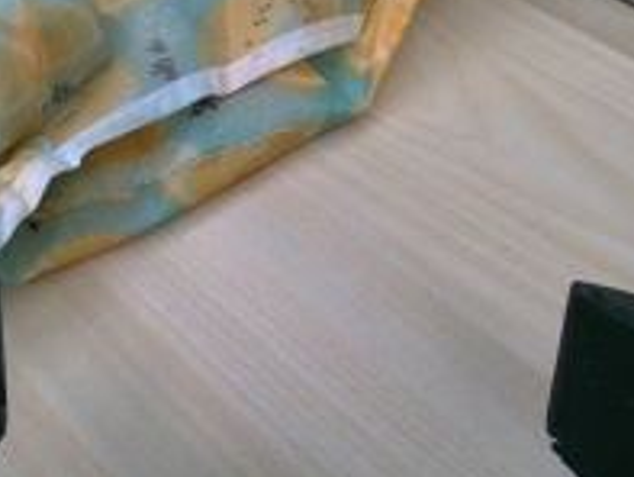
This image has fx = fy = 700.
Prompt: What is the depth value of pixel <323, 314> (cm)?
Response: Around 16.6 cm.

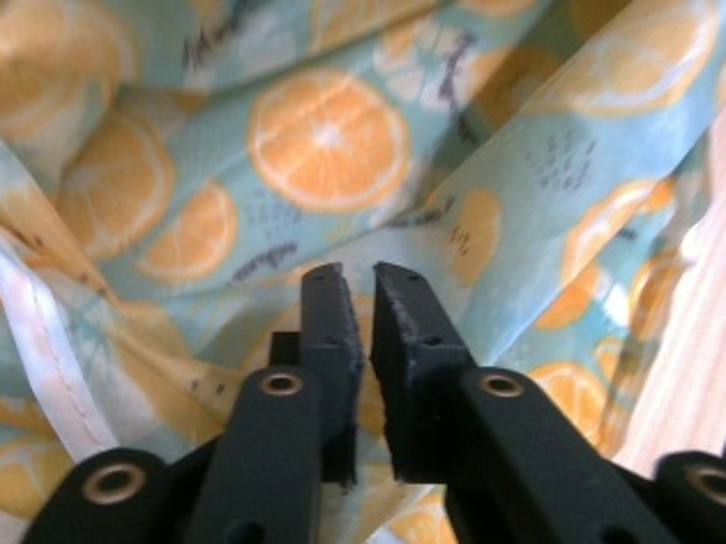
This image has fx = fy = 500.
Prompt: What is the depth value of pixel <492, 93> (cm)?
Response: Around 18.2 cm.

